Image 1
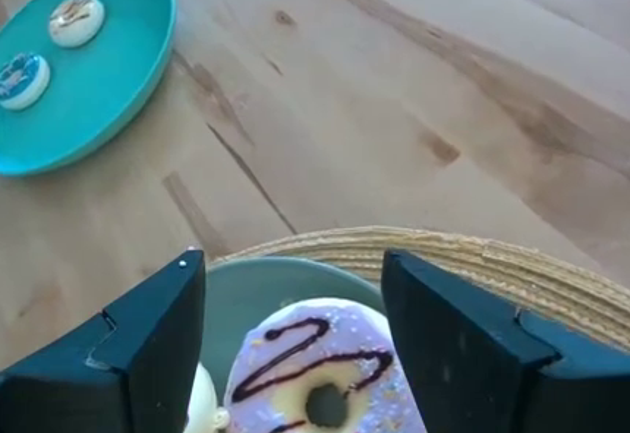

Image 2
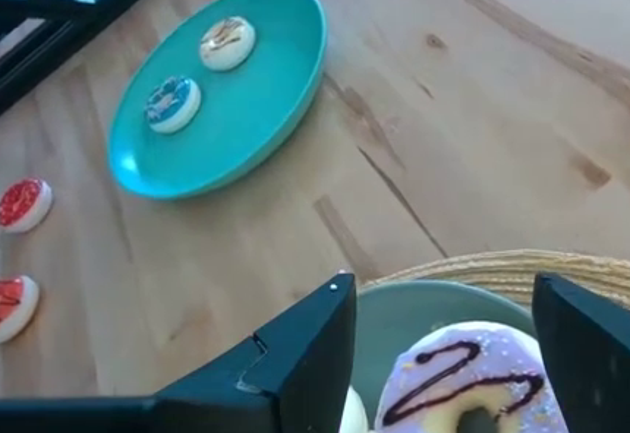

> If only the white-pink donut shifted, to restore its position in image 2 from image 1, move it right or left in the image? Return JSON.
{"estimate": "right"}
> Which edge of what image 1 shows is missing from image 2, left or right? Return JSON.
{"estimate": "right"}
